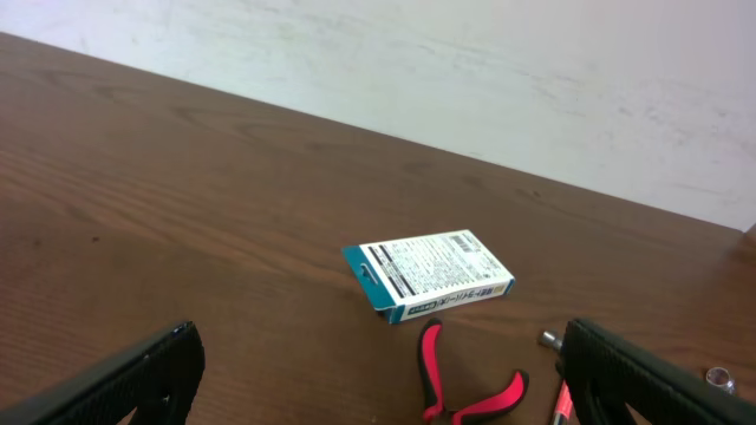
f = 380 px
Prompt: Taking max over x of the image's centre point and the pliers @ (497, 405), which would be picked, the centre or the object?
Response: the object

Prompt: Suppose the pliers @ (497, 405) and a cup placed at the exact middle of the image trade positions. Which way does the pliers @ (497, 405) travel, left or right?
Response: left

